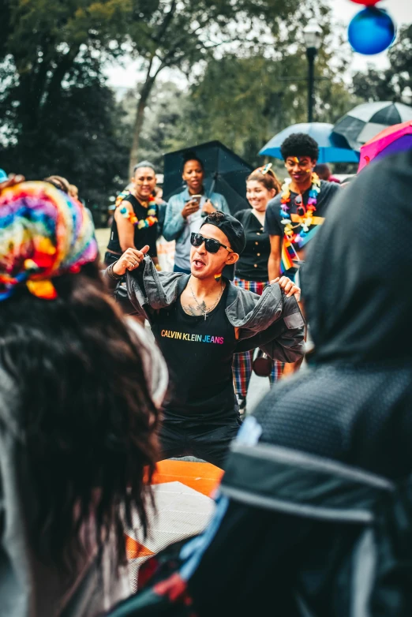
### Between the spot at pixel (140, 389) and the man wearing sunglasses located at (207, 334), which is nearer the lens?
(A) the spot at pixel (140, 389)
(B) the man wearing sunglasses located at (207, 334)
A

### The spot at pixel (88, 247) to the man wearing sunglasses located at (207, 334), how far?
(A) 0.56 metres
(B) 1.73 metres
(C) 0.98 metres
B

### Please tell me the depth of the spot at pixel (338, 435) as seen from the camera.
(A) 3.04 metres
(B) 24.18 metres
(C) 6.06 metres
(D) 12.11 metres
A

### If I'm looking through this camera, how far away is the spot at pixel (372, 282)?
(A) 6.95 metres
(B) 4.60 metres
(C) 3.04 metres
C

